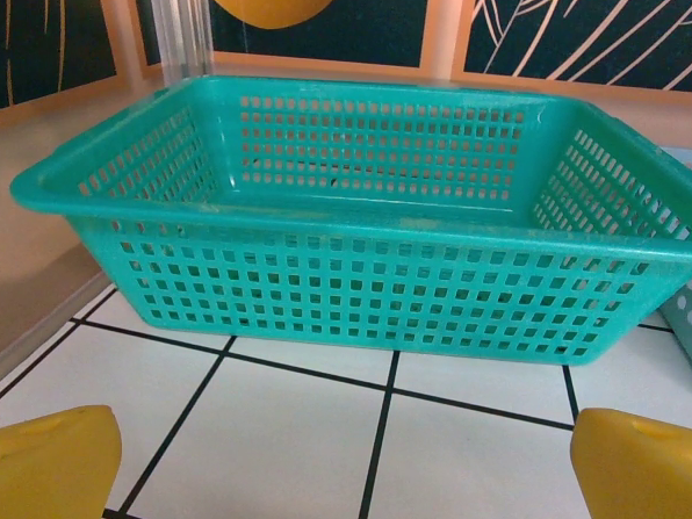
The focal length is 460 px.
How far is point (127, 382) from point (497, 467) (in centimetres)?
19.8

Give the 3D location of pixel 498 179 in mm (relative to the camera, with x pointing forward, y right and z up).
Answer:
(422, 139, 73)

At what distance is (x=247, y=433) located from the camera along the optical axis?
0.23m

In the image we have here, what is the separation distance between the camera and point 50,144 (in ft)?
1.12

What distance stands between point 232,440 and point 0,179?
245 mm

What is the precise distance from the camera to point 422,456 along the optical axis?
220 millimetres

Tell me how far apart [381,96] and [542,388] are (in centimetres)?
27.1

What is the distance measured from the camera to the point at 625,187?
11.57 inches

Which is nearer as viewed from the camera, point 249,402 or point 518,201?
point 249,402

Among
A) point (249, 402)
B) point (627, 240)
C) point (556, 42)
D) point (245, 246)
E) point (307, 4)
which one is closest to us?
point (627, 240)

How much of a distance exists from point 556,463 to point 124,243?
0.780 ft

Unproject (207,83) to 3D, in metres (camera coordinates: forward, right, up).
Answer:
(0.398, -0.121, 0.154)

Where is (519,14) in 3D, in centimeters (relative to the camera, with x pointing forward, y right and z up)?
(40.4, 15.2, 21.5)

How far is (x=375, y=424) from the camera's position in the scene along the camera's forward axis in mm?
235

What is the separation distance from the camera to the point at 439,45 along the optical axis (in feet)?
1.42

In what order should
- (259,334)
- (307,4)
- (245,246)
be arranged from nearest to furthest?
(245,246)
(259,334)
(307,4)

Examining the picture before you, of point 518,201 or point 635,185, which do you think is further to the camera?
point 518,201

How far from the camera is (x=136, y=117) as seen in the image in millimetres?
311

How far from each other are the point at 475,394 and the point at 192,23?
0.43m

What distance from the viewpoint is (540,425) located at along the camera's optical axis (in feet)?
0.78

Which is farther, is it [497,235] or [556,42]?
[556,42]

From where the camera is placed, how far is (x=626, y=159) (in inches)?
11.85

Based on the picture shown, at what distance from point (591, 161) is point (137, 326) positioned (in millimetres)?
337
